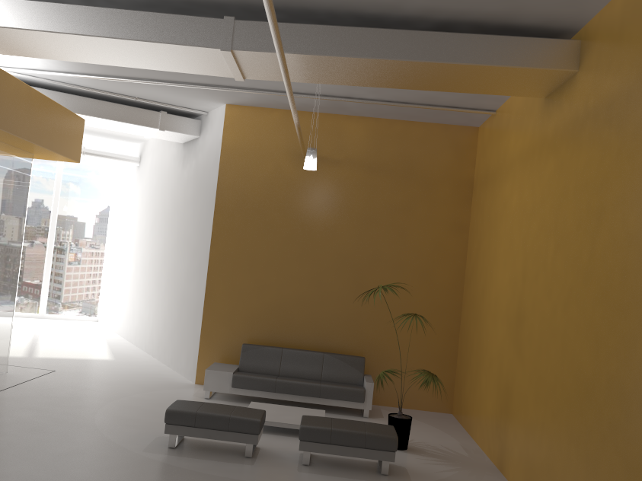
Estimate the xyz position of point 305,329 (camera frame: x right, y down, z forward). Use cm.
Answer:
(-24, 140, 1063)

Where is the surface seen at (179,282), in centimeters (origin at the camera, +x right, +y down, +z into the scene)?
(-252, 75, 1191)

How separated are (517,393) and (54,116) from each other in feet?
23.3

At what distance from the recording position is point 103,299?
1734 cm

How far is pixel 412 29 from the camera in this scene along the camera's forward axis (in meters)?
6.78

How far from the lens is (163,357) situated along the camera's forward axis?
482 inches

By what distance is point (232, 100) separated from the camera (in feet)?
34.4

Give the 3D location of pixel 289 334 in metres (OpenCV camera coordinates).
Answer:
(-0.51, 1.48, 10.64)

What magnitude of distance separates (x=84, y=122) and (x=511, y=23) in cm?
773

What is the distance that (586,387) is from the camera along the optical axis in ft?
17.8

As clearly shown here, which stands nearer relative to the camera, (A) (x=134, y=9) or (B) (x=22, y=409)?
(A) (x=134, y=9)

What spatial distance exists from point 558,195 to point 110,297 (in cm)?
1282

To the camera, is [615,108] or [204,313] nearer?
[615,108]

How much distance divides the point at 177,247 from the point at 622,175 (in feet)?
28.4

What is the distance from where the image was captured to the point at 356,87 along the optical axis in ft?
30.0

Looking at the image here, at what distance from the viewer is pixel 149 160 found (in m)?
14.8

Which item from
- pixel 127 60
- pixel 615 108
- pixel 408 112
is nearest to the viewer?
pixel 615 108

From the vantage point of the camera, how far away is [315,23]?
687 centimetres

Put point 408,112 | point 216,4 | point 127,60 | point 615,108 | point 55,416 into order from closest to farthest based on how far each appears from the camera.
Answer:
point 615,108 → point 216,4 → point 127,60 → point 55,416 → point 408,112

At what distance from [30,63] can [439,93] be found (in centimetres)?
575

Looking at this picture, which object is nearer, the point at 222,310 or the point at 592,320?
the point at 592,320

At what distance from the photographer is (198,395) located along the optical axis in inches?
386

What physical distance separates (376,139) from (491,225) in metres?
2.52
